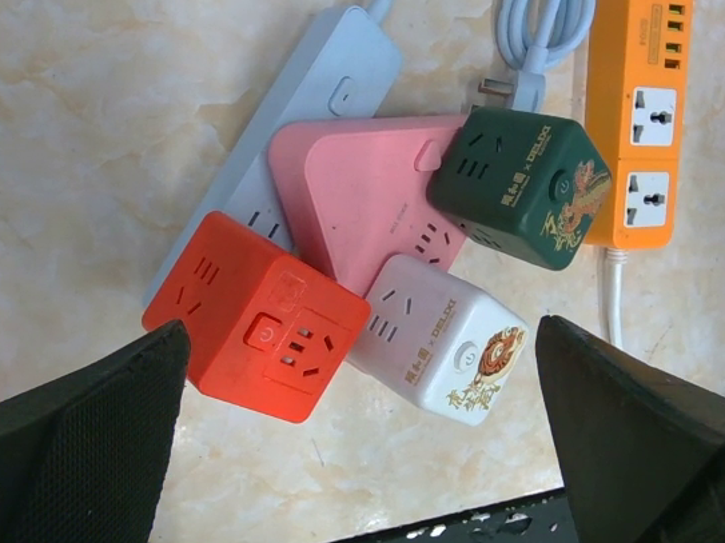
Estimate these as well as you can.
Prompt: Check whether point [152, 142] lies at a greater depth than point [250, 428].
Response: No.

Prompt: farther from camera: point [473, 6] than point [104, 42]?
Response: Yes.

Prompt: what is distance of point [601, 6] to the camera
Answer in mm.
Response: About 340mm.

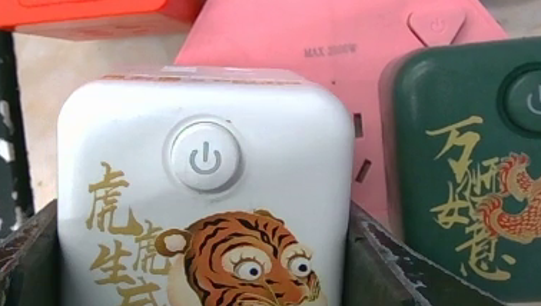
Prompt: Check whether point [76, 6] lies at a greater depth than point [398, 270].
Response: Yes.

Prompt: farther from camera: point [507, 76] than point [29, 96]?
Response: No.

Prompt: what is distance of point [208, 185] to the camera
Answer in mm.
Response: About 113mm.

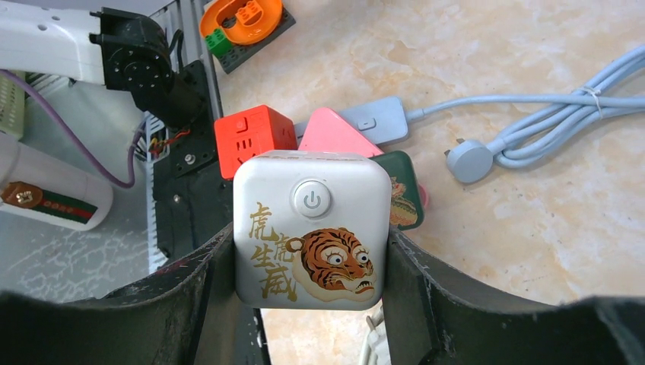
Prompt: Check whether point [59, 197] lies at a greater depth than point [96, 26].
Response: Yes.

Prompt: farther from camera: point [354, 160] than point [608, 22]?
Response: No.

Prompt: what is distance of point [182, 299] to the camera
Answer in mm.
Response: About 78mm.

